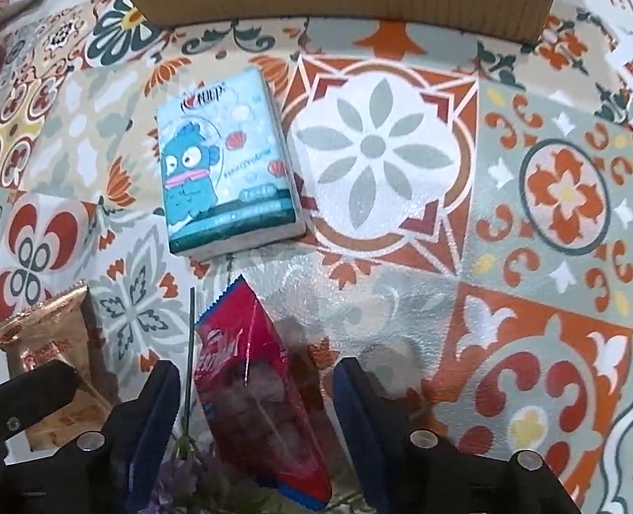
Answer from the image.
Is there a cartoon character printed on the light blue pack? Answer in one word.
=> Yes
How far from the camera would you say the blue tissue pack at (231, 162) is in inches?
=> Approximately 5.4 inches.
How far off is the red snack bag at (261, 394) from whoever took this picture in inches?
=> Approximately 4.4 inches.
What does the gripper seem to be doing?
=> It seems to be reaching to pick up the red packet from the patterned surface.
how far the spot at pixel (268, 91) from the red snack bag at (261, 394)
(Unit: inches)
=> Approximately 4.7 inches.
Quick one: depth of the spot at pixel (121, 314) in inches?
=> Approximately 6.5 inches.
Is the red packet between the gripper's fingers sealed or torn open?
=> The red packet looks sealed.
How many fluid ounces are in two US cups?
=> There are 16 US fluid ounces in two US cups.
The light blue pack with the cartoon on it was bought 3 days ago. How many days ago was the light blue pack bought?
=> The light blue pack was bought 3 days ago.
